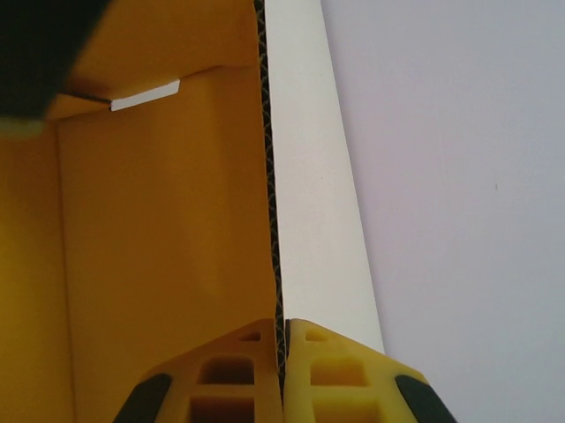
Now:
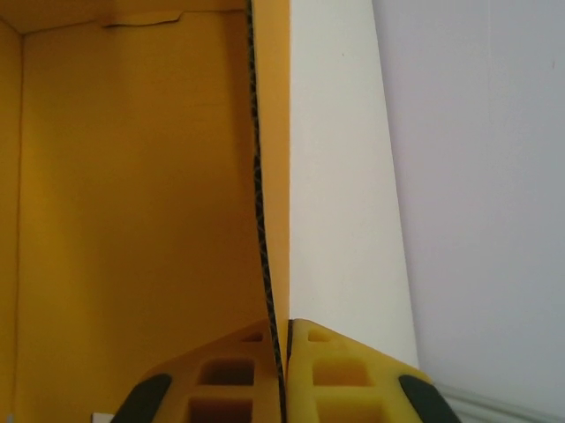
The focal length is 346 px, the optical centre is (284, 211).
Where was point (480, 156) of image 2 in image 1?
[445, 260]
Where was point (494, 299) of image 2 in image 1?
[471, 393]
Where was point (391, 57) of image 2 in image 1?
[361, 172]
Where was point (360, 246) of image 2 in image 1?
hidden
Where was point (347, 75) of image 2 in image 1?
[325, 196]
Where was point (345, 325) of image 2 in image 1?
out of view
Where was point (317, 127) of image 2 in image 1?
[302, 250]
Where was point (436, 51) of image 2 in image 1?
[400, 170]
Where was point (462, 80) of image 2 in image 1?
[423, 195]
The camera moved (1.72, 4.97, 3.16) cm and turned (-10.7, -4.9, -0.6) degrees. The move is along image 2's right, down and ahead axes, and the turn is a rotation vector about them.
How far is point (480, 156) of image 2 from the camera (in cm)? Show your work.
Match in image 1: (445, 260)
Lens distortion: small
With the camera's turn undone = (445, 260) rotated by (10.7, 4.9, 0.6) degrees = (481, 198)
Disparity in y = 198 - 156 = 42 px
Pixels from centre = 198 - 211 = -13 px
Depth = (focal length * move down - pixels from centre * move ahead) / disparity = (346 * 4.97 - (-13) * 3.16) / 42 = (1719.62 - (-41.08)) / 42 = 1760.7 / 42 = 41.9 cm
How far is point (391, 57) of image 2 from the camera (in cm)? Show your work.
Match in image 1: (361, 172)
Lens distortion: small
With the camera's turn undone = (361, 172) rotated by (10.7, 4.9, 0.6) degrees = (397, 104)
Disparity in y = 104 - 57 = 47 px
Pixels from centre = 104 - 211 = -107 px
Depth = (focal length * move down - pixels from centre * move ahead) / disparity = (346 * 4.97 - (-107) * 3.16) / 47 = (1719.62 - (-338.12)) / 47 = 2057.74 / 47 = 43.8 cm
